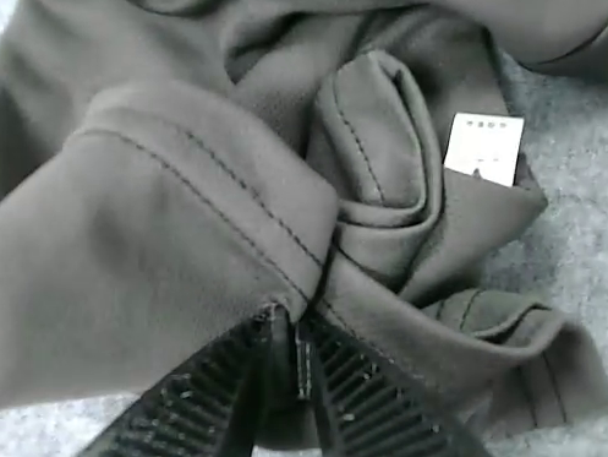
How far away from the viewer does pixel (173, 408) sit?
9.3 cm

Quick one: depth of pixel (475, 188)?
12.3 cm

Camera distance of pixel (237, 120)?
12.0 cm

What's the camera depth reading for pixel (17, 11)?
13.9 cm

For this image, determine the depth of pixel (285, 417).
12.1 cm

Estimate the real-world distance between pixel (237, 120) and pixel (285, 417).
6.5 cm

